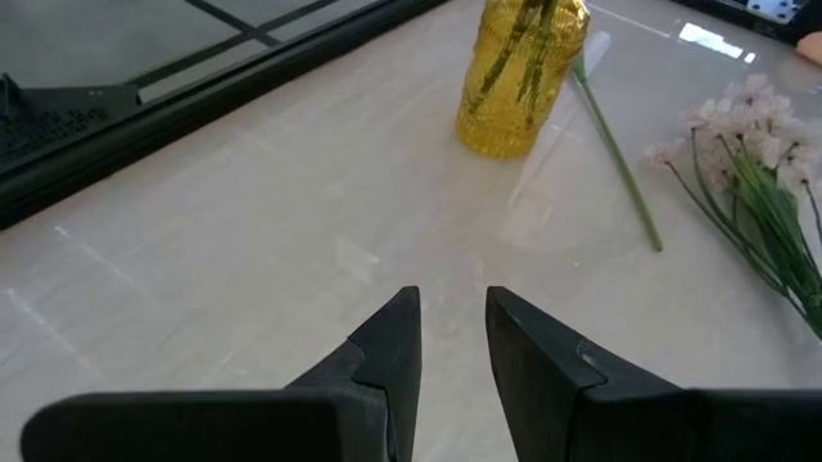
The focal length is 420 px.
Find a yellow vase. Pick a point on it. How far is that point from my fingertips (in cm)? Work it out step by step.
Where the fingertips would meet: at (453, 307), depth ≈ 11.0 cm
Yellow vase: at (532, 30), depth ≈ 24.8 cm
Forward = object depth - fingertip depth = 24.8 - 11.0 = 13.8 cm
Right of the fingertips ≈ 6.0 cm
Down from the fingertips ≈ -14.2 cm
Straight-line distance = √(forward² + right² + down²) = √(13.8² + 6.0² + (-14.2)²) = 20.7 cm
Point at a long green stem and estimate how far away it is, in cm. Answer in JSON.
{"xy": [581, 75], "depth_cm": 41.0}
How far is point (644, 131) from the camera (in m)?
0.370
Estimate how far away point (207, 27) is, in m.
1.960
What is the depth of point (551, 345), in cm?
7.2
